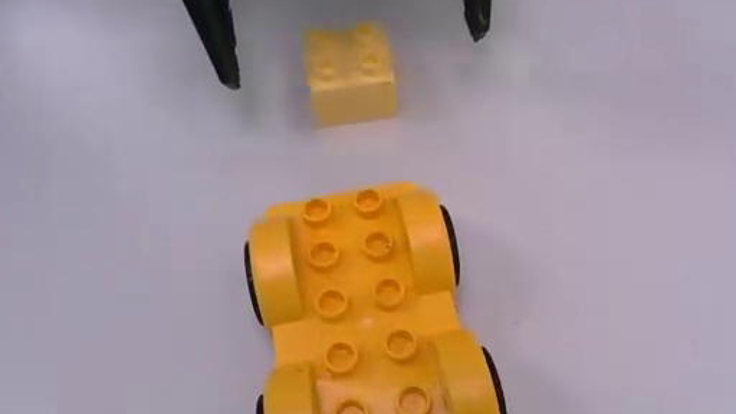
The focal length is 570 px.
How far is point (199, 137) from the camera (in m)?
0.219
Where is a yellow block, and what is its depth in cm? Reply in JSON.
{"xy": [383, 406], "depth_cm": 14.3}
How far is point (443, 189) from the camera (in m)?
0.207
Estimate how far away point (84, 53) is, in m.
0.243
